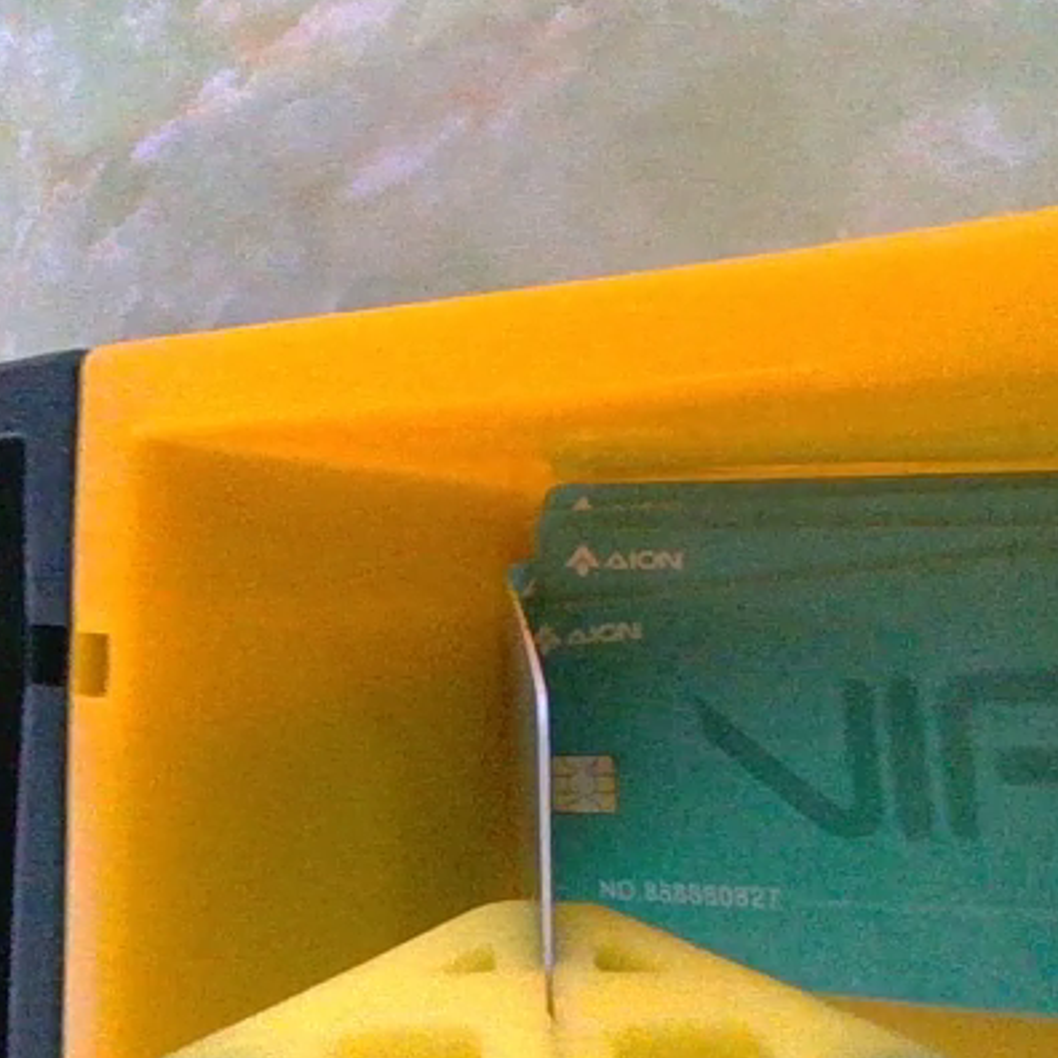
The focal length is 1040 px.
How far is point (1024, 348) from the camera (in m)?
0.066
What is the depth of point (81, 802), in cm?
11.2
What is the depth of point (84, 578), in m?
0.113
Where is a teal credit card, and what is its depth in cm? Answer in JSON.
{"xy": [893, 781], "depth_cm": 13.0}
